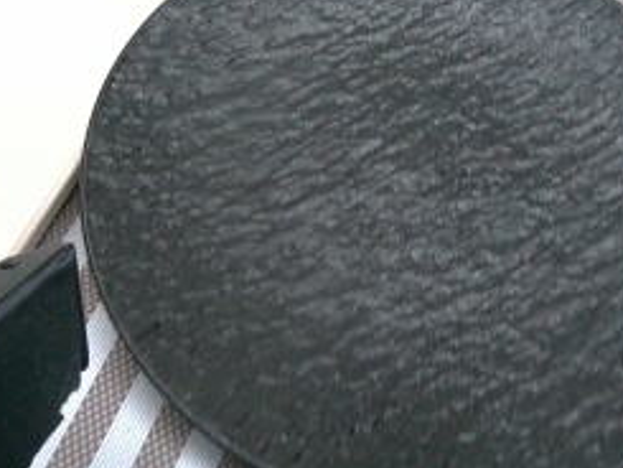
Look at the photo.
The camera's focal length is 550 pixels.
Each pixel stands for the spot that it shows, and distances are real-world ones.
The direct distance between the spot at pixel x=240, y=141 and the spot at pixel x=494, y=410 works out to 112 mm.
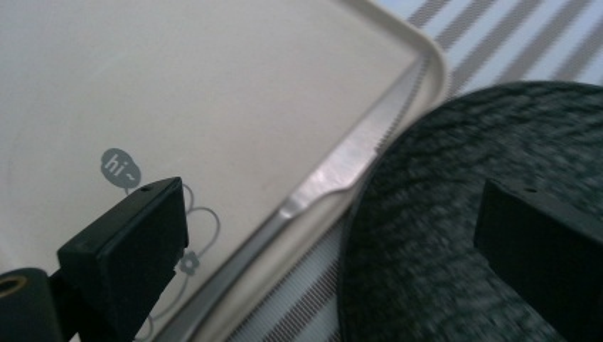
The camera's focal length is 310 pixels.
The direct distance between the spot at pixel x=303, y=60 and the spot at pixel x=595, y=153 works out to 164 mm.
